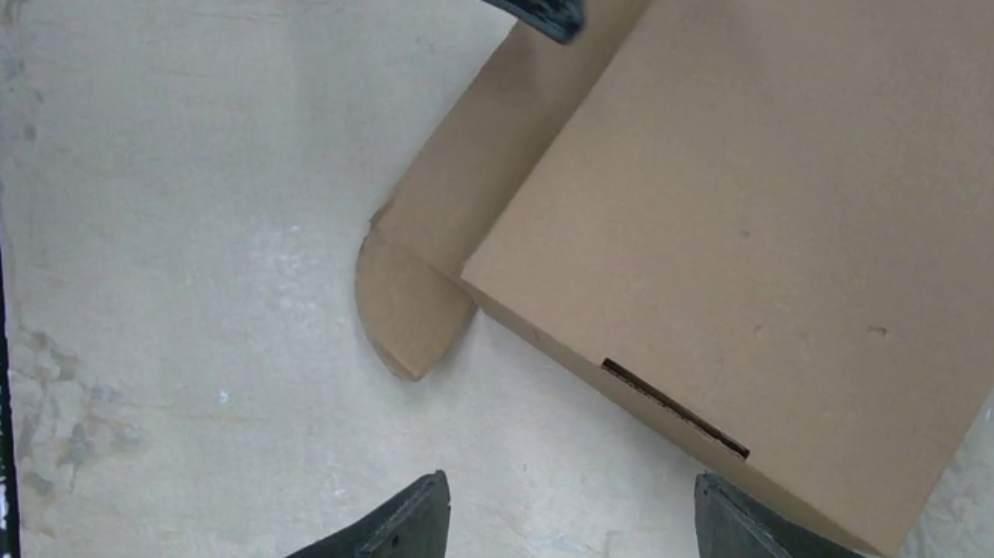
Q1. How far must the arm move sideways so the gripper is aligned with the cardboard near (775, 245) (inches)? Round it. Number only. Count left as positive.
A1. -3

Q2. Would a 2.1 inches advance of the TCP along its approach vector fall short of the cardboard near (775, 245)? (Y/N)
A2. Y

